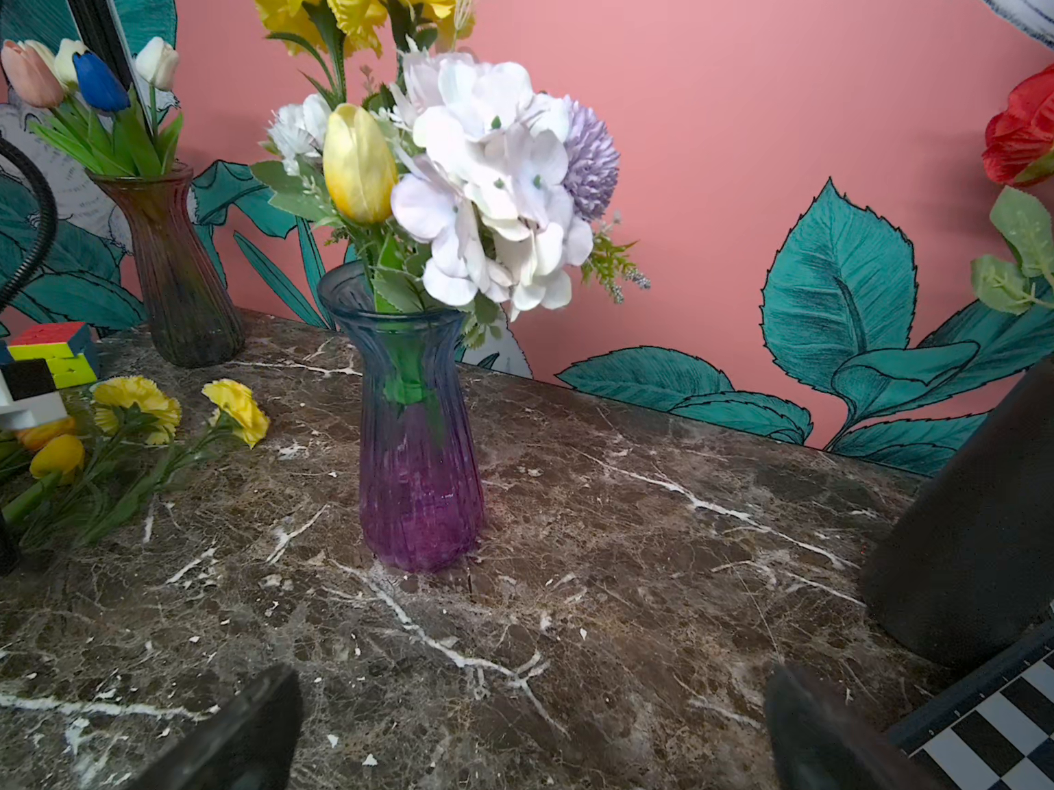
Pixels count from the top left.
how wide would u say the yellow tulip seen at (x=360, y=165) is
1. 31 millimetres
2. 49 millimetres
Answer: 1
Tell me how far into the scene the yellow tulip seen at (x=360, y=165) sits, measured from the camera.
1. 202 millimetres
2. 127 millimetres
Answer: 1
